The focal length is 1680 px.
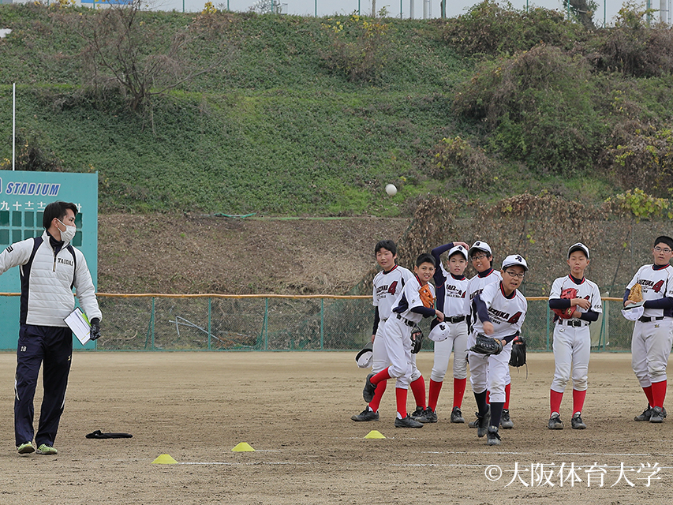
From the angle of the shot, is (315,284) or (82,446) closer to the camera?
(82,446)

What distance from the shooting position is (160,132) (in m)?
78.1

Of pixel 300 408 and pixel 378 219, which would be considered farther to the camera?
pixel 378 219

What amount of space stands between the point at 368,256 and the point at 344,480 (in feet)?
181

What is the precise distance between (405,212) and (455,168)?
288 inches

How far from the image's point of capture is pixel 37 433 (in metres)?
14.8

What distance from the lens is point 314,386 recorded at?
28.9m

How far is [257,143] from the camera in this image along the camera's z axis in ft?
258

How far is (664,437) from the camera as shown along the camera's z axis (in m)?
16.6

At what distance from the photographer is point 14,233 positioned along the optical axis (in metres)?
48.2

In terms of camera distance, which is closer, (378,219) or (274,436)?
(274,436)

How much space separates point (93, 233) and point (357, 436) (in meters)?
34.0

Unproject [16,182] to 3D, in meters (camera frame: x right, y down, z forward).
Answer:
(-9.14, -2.00, 48.12)

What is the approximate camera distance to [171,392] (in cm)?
2654

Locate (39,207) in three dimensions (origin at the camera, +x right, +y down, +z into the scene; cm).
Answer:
(-854, -128, 4831)

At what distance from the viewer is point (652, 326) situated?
2028cm

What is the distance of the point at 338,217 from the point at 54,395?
5716 centimetres

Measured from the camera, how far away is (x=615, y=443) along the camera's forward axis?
51.9 ft

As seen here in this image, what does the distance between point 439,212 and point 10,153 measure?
21.1 meters

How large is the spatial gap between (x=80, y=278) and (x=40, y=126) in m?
60.4

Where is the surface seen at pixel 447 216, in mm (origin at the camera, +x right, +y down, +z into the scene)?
(3903, -1259, 59079)

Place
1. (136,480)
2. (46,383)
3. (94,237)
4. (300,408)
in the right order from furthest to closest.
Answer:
(94,237) > (300,408) > (46,383) > (136,480)

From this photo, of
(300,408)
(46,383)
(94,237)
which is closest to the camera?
(46,383)
